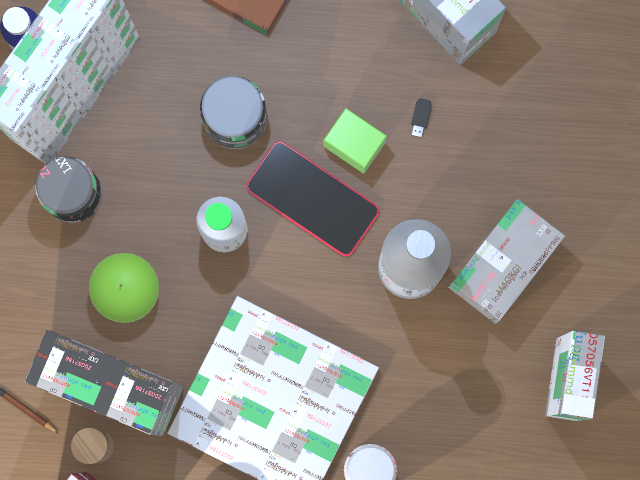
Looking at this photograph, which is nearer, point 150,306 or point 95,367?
point 95,367

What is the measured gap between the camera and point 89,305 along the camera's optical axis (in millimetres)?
2718

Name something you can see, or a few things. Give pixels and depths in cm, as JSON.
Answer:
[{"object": "cylinder", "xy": [92, 446], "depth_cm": 261.9}]

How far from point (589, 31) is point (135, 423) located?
72.9cm

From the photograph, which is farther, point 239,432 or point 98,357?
point 239,432

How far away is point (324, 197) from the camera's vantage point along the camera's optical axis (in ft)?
8.928

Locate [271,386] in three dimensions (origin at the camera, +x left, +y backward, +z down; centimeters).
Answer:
(5.7, -268.9, 17.1)

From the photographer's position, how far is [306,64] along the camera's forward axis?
274.4 centimetres

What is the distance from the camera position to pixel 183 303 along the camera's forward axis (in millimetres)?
2718

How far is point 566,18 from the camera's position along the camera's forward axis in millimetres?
2748

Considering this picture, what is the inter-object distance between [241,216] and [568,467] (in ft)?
1.601

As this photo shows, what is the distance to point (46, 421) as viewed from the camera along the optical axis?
106.32 inches

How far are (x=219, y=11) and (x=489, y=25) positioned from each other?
0.343m

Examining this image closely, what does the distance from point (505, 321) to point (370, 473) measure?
259mm

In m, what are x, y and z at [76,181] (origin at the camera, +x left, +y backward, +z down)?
(0.278, -2.634, -0.067)

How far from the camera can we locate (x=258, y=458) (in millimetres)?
2681

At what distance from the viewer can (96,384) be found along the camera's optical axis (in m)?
2.506
